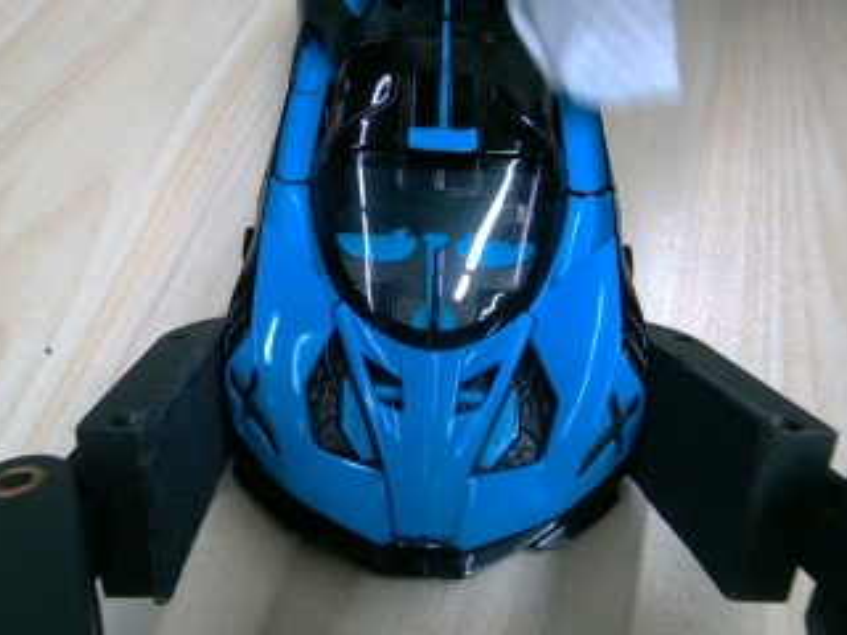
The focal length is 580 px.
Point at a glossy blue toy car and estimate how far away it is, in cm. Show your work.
Position in the image: (435, 324)
Endpoints: (236, 288), (631, 288)
Size in the image = 631 − 236 = 395 px
Physical size ≈ 5.8 cm
Depth = focal length × physical size ÷ size in the image = 580 × 5.8 ÷ 395 = 8.5 cm
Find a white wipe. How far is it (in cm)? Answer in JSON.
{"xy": [599, 43], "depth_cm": 9.8}
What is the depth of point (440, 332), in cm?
7.9
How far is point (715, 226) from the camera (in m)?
0.126
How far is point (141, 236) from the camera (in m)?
0.129
